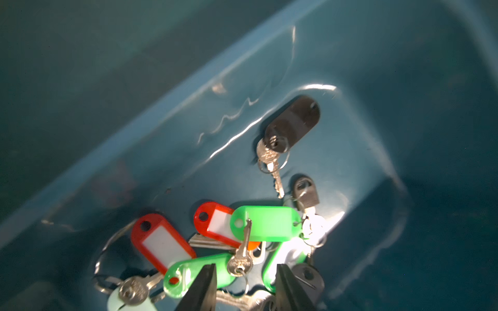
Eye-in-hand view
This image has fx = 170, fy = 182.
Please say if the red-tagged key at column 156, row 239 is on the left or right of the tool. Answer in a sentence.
To center on the red-tagged key at column 156, row 239, the arm must translate left.
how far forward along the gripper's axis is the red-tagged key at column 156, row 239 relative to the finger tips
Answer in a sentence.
Ignoring sideways offset, the red-tagged key at column 156, row 239 is ahead of the fingertips along the tool axis by 1.4 centimetres.
